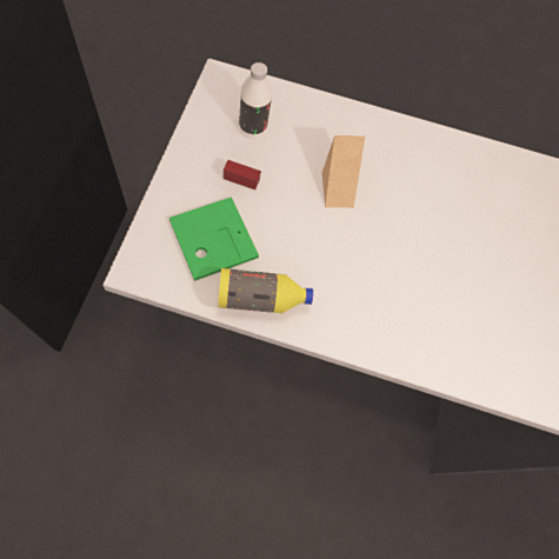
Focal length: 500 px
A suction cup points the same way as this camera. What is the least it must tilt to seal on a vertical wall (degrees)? ~66 degrees
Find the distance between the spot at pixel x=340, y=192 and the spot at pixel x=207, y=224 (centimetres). ~27.0 cm
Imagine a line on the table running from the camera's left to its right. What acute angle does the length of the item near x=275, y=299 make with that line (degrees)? ~3 degrees
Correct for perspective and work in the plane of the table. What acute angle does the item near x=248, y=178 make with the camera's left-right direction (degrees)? ~19 degrees
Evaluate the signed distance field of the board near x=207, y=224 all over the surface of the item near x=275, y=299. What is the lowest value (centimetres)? ~1.6 cm
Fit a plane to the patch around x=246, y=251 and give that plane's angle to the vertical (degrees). ~89 degrees
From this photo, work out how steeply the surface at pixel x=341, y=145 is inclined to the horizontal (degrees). ~55 degrees
